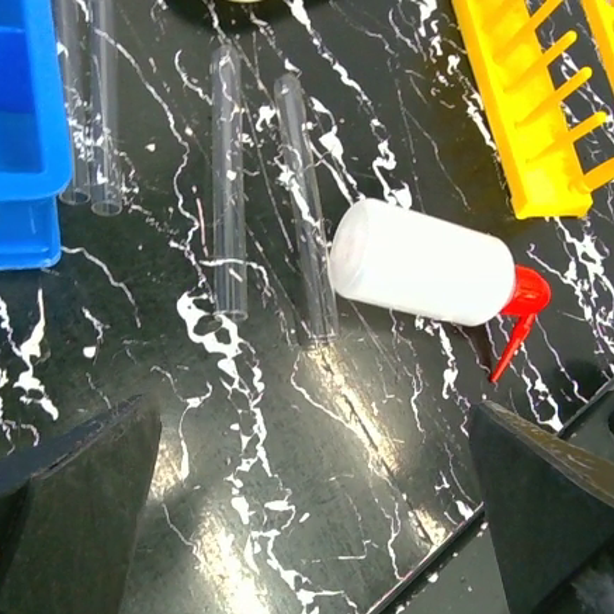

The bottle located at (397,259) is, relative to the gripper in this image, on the right.
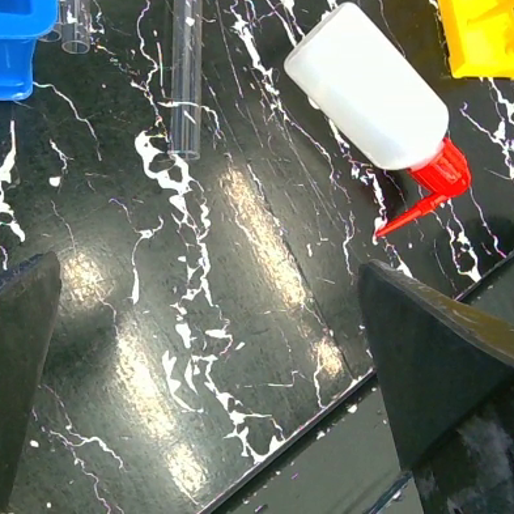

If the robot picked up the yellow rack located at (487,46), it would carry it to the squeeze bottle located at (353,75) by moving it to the left in the frame.
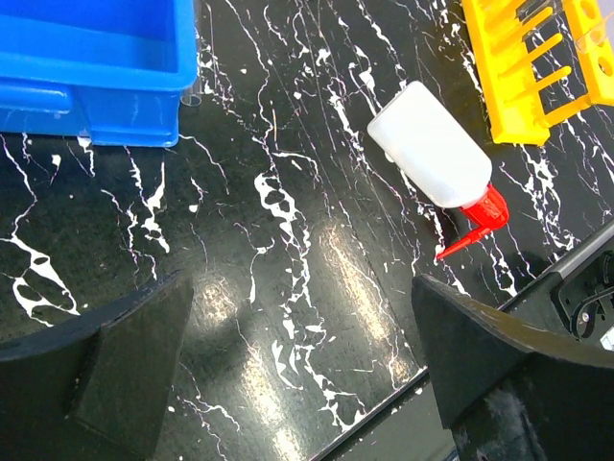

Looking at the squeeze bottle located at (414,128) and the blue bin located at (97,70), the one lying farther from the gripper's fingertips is the squeeze bottle.
